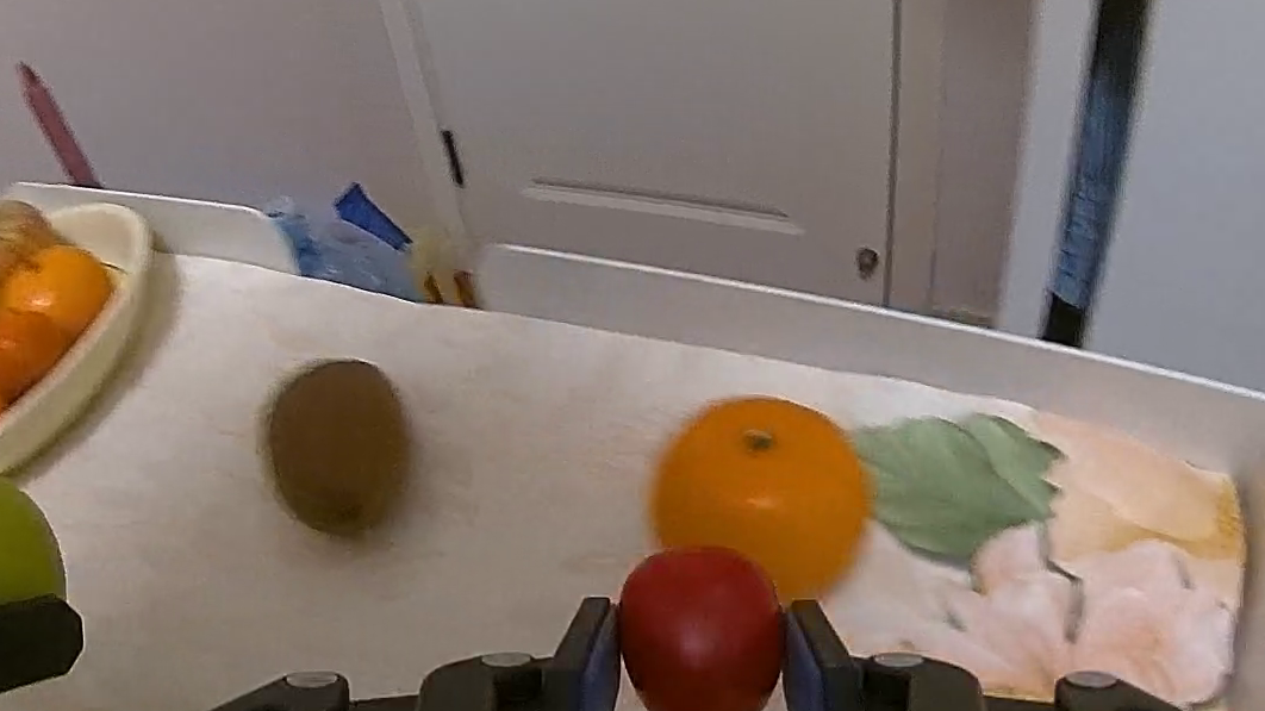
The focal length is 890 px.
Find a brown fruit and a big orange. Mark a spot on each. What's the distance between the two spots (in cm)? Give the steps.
Brown fruit: at (335, 423), depth: about 25.5 cm
Big orange: at (765, 481), depth: about 21.4 cm
Difference in the image plane: about 12.7 cm
Depth difference = 25.5 - 21.4 = 4.1 cm
Total distance = sqrt(difference in the image plane^2 + depth difference^2) = sqrt(12.7^2 + 4.1^2) = 13.3 cm
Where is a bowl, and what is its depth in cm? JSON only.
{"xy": [117, 235], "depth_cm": 37.6}
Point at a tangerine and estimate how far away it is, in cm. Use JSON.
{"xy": [57, 282], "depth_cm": 30.9}
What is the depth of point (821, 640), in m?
0.118
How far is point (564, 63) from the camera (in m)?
1.267
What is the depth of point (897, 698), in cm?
9.9
